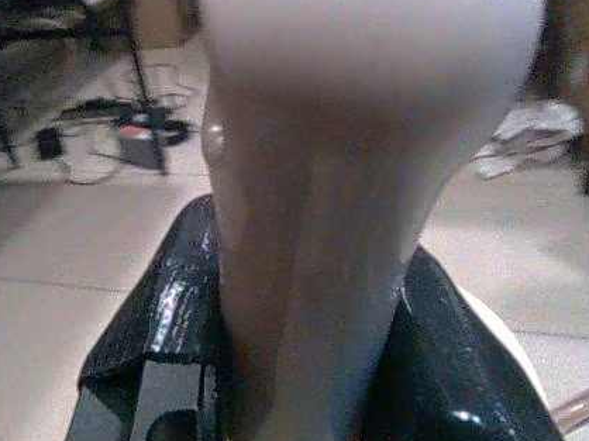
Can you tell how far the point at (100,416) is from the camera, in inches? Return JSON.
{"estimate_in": 2.4}
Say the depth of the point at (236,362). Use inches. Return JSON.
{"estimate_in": 2.7}
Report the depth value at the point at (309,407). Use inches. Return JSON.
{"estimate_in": 2.8}
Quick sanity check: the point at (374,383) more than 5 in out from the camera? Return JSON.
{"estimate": false}
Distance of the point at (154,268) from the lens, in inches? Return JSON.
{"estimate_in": 2.8}
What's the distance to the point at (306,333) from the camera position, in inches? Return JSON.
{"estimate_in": 2.4}
